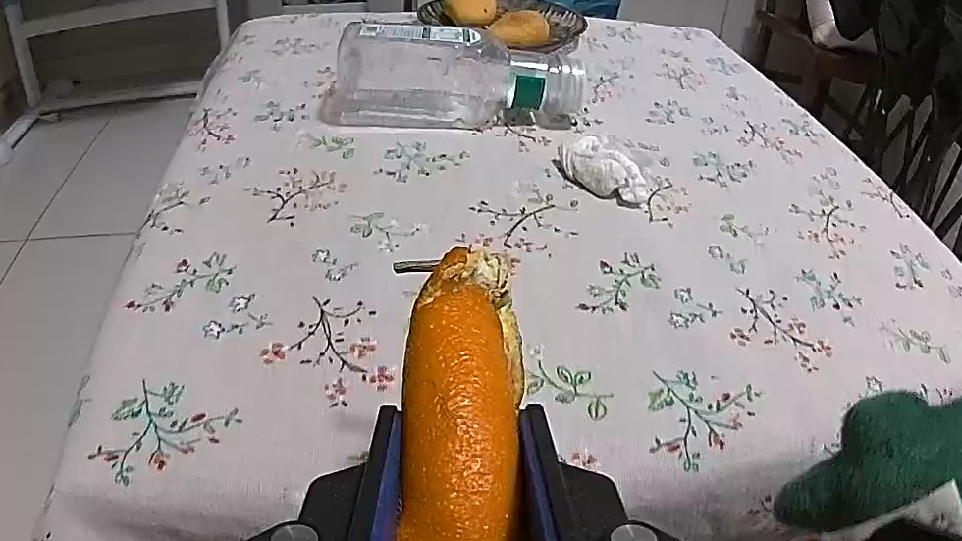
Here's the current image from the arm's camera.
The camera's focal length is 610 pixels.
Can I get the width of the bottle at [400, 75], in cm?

6.5 cm

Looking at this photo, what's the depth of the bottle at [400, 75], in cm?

36.2 cm

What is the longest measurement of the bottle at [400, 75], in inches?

6.1 in

